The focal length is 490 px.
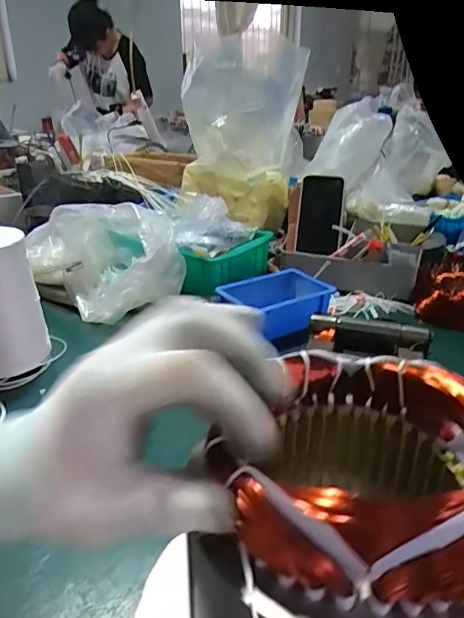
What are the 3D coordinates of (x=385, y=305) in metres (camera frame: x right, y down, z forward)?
(0.235, -0.005, 0.745)

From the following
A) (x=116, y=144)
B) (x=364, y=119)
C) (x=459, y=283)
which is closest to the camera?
(x=459, y=283)

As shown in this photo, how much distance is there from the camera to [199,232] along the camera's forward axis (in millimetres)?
741

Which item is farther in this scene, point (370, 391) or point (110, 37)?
point (110, 37)

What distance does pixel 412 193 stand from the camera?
1.357 metres

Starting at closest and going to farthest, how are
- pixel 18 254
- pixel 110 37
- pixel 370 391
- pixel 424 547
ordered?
1. pixel 424 547
2. pixel 370 391
3. pixel 18 254
4. pixel 110 37

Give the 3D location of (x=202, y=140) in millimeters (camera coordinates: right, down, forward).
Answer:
(-58, -327, 944)

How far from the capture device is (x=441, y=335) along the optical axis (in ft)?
2.088

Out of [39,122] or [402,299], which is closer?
[402,299]

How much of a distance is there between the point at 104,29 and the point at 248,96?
4.337 ft

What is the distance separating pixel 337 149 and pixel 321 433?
69.1 centimetres

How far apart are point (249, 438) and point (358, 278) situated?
629 mm

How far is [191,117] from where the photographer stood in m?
0.894

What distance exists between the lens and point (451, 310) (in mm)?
732

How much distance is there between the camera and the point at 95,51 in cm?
201.2

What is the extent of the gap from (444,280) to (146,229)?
0.461 m

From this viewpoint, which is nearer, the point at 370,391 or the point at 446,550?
the point at 446,550

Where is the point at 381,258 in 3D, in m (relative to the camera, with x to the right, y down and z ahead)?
(0.237, -0.080, 0.774)

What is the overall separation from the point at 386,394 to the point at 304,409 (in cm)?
4.6

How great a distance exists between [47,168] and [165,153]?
1.021 ft

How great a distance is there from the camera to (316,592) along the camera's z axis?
0.176m

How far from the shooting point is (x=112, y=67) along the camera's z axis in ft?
7.044

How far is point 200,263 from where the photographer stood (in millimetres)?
724
